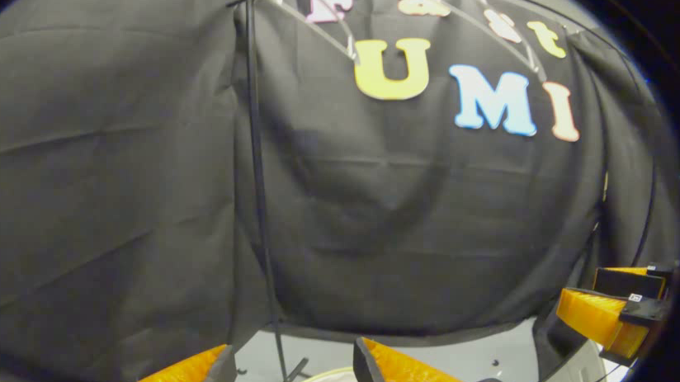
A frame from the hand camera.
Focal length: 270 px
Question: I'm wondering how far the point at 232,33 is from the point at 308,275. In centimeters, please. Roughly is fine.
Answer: About 127 centimeters, straight-line.

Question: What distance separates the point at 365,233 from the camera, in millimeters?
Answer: Its depth is about 994 millimeters.

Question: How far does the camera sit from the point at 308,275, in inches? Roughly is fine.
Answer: Looks like 42 inches.

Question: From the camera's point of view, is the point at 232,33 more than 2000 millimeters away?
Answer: Nope.

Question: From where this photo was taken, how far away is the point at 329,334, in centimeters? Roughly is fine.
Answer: The point at 329,334 sits about 109 centimeters away.

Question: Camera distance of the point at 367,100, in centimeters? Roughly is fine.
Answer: Somewhere near 92 centimeters.

